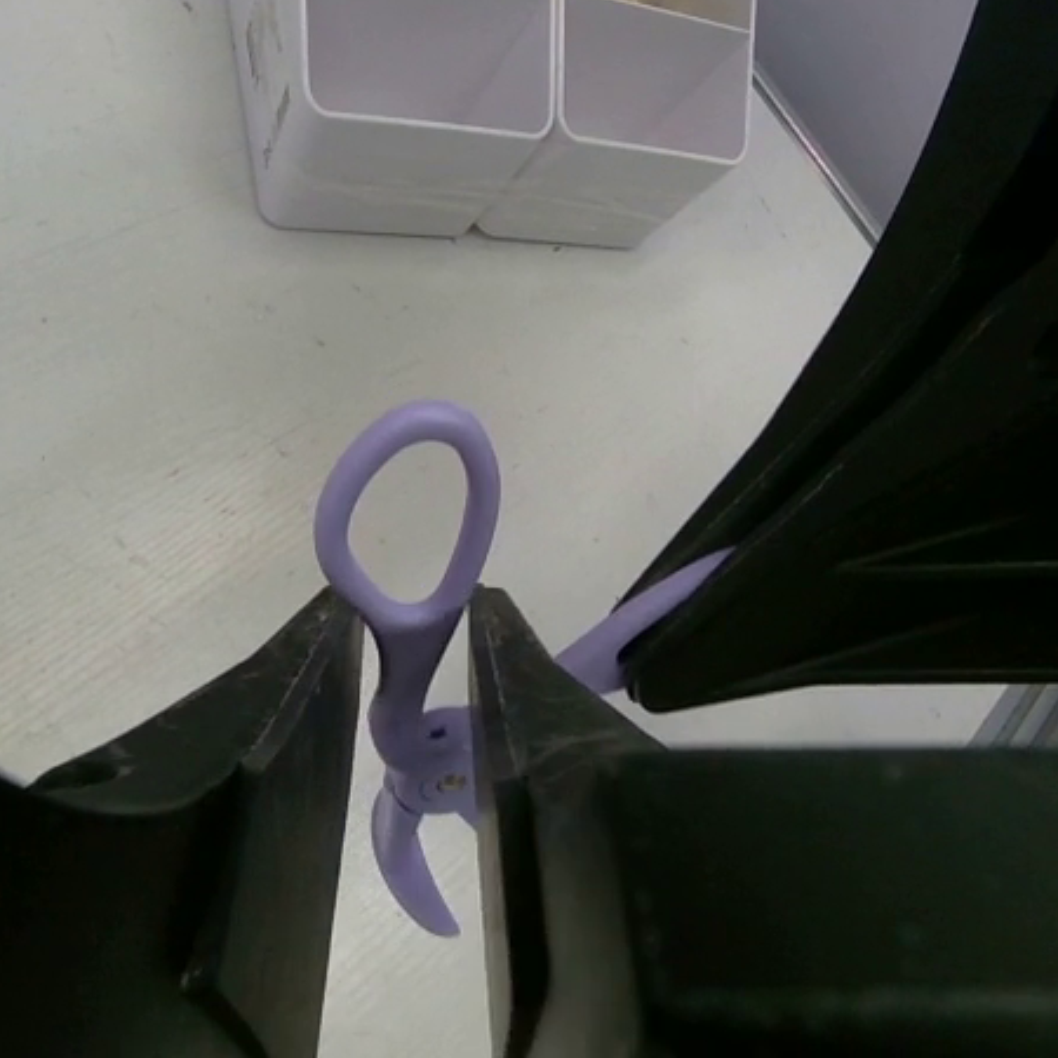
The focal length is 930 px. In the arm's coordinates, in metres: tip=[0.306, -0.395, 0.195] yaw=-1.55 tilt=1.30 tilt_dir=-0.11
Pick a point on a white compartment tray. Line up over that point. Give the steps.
White compartment tray: pixel (417, 142)
Where the gripper would land: (412, 606)
Gap right in the picture ≈ 0.039 m
Gap up in the picture ≈ 0.197 m
Picture right, in the arm's axes = (cos(yaw), sin(yaw)) = (cos(-1.55), sin(-1.55)) = (0.021, -1.000)
Picture up, in the arm's axes = (-sin(yaw), cos(yaw)) = (1.000, 0.021)
Move = gap right × picture right + gap up × picture up = 0.039 × (0.021, -1.000) + 0.197 × (1.000, 0.021) = (0.198, -0.035) m
New position = tip + move = (0.306, -0.395) + (0.198, -0.035) = (0.504, -0.430) m
Length of the move = √(0.198² + (-0.035)²) = 0.201 m
Lined up before the move (within 0.02 m)? 0.201 ≥ 0.02, so no
